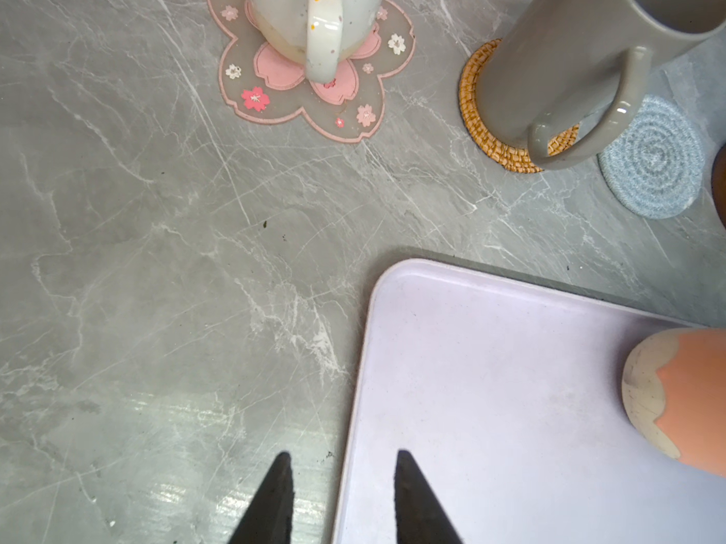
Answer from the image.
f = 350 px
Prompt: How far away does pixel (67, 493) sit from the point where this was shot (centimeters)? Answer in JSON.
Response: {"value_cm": 18.9}

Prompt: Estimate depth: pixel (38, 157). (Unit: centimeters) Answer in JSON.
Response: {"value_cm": 20.6}

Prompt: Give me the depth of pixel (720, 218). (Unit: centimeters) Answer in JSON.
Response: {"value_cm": 33.2}

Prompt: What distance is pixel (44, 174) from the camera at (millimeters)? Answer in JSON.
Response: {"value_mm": 206}

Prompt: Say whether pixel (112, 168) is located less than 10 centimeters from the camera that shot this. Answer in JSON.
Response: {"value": false}

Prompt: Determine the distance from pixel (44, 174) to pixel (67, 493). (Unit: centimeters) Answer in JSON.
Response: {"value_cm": 17.9}

